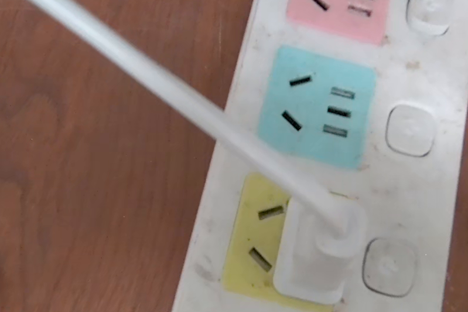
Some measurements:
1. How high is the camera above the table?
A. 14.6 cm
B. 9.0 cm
A
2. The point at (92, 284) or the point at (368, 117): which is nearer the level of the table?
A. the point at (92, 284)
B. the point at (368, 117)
A
